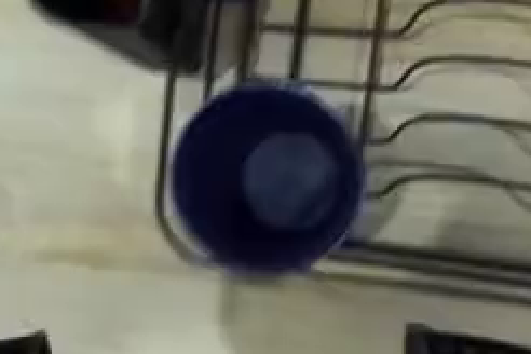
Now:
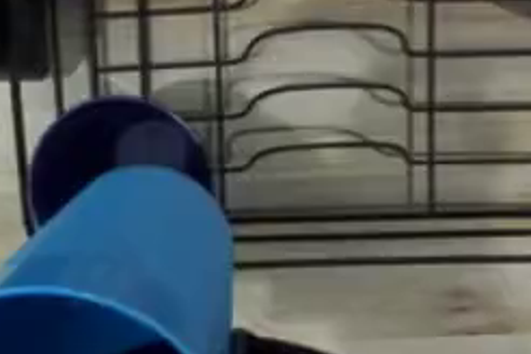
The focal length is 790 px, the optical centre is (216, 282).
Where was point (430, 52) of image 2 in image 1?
out of view
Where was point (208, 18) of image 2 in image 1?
[366, 43]
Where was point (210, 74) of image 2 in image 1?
[358, 98]
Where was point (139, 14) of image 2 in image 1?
[296, 30]
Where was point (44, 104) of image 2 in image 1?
[186, 104]
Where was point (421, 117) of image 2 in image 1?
out of view
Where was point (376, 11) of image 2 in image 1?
out of view
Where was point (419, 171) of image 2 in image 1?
out of view
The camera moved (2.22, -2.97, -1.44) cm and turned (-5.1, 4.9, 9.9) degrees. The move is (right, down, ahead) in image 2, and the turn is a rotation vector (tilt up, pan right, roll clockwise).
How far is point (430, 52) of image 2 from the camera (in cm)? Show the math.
Same point in image 1: out of view, so can't triangulate
Depth ≈ 41.5 cm
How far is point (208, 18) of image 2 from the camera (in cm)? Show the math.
Same point in image 1: (366, 43)
Lens distortion: small
With the camera's turn undone = (366, 43) rotated by (5.1, -4.9, -9.9) degrees = (251, -50)
Shift in y = -50 − 18 = -68 px
Pixels from centre = -50 − 282 = -332 px
Depth = (focal length × move down − pixels from centre × move ahead) / shift = (790 × (-2.97) − (-332) × (-1.44)) / (-68) = (-2346.3 − 478.08) / (-68) = -2824.38 / (-68) = 41.5 cm
